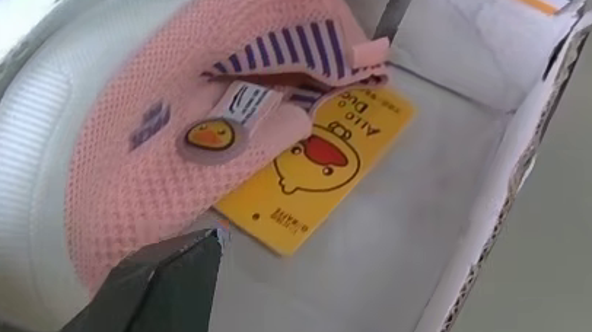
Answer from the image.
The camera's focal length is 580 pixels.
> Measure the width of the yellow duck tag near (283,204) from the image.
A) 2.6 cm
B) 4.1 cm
A) 2.6 cm
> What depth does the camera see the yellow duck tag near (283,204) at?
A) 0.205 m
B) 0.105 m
A) 0.205 m
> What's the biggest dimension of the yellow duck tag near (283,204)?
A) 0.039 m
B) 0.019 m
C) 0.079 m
C) 0.079 m
